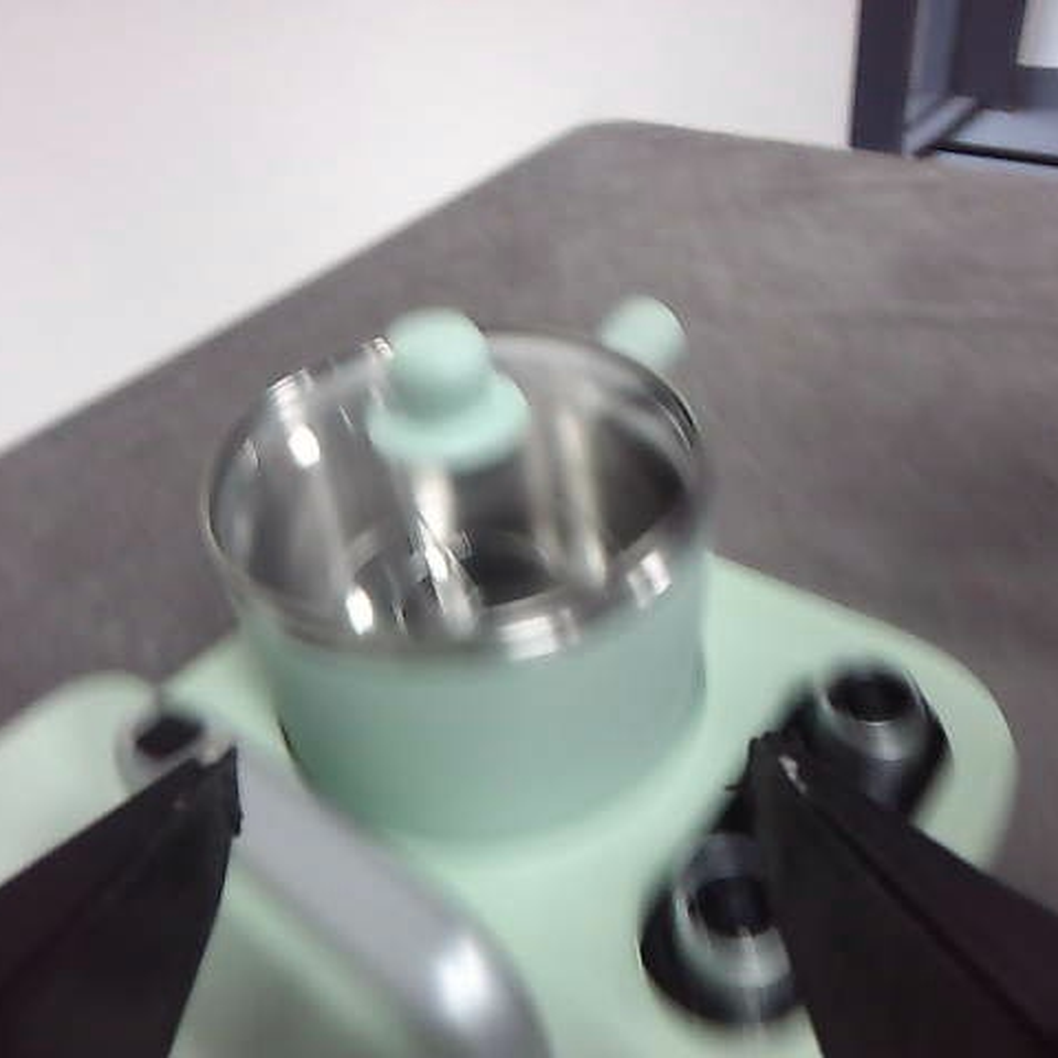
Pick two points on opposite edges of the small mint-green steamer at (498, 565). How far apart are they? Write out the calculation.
Physical span ≈ 14.2 cm
Endpoints: (238, 617), (707, 525)
Span in pixels = sqrt((707 - 238)^2 + (617 - 525)^2) = 478 px
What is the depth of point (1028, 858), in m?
0.35
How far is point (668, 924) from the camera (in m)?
0.28
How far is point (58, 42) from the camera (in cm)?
57.3
